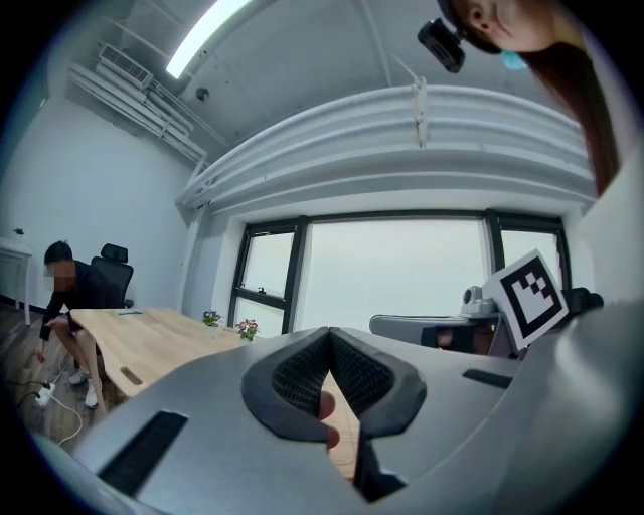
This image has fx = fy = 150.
Depth reading at pixel (196, 244)?
=> 1811mm
Work out how far pixel (188, 193) is from the camera's viewpoint.
=> 1503mm
Could you check if pixel (354, 116) is closer to the camera than 290mm? Write 1 for yes and 0 for no.
=> 0
What is the distance between the camera and pixel (385, 280)?
=> 1166mm
